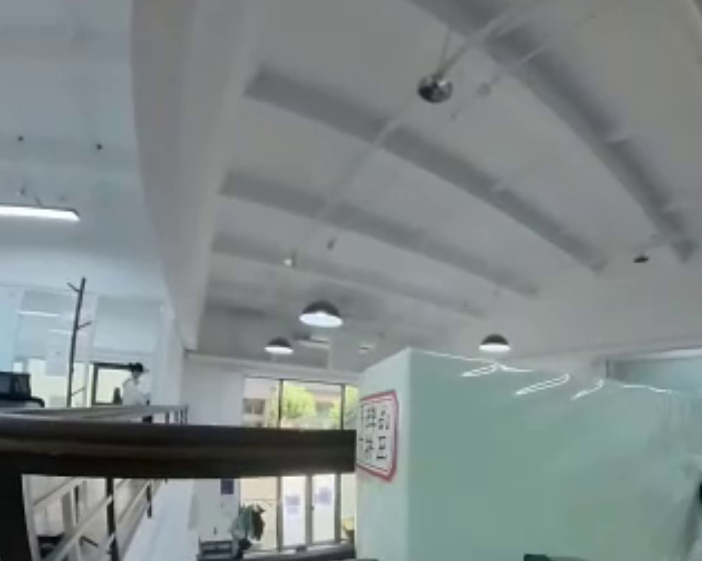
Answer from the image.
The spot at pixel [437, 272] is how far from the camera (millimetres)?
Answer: 6034 mm
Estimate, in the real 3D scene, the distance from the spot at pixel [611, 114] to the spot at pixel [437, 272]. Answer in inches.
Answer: 153.0 in
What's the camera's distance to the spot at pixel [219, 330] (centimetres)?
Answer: 693.2 cm
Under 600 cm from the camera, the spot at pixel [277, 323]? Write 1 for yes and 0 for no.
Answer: 0
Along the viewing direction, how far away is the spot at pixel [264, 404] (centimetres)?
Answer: 642.1 cm
